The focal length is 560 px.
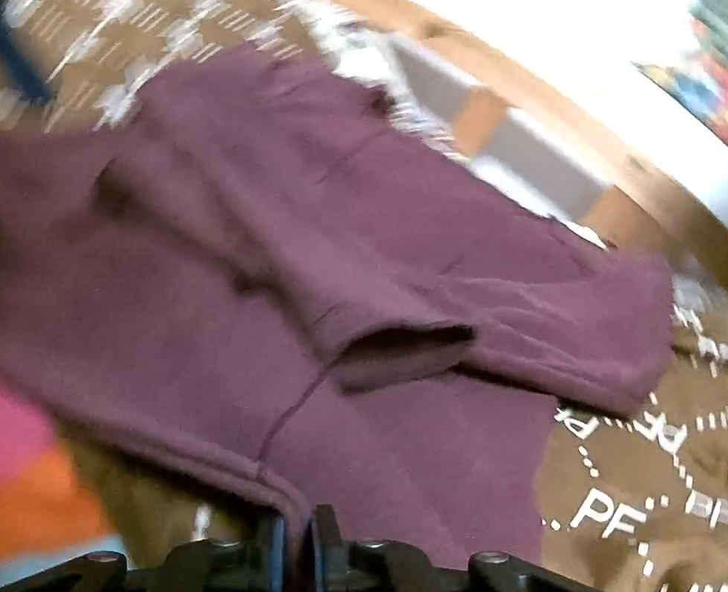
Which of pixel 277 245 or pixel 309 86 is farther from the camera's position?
pixel 309 86

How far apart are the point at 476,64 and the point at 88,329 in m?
0.580

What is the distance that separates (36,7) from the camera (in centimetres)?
39.6

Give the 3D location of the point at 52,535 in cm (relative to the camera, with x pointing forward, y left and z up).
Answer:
(12.2, 8.3, -6.2)

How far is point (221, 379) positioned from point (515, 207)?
0.329 meters

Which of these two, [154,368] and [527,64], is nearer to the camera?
[154,368]

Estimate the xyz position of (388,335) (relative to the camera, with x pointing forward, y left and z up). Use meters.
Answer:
(0.251, -0.011, -0.018)

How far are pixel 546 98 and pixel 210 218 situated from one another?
0.478 meters

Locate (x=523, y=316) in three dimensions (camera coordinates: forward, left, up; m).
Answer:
(0.351, -0.103, -0.011)

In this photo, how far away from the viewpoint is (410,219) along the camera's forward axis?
1.338 feet

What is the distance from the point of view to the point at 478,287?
0.370 m

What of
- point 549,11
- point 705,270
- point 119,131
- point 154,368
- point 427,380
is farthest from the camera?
point 549,11

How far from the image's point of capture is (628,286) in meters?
0.383

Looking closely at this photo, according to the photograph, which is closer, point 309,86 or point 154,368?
point 154,368

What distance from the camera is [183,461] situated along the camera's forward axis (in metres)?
0.152

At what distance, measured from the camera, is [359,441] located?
19.5 cm

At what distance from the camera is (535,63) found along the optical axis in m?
0.658

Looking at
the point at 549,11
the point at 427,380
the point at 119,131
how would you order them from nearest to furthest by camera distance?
the point at 427,380 → the point at 119,131 → the point at 549,11

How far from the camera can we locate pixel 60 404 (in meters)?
0.160

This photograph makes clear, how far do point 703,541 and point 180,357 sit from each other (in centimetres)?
25.0

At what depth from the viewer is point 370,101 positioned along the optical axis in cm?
52.9

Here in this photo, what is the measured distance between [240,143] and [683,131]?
21.30 inches

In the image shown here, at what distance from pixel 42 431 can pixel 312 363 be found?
0.362ft
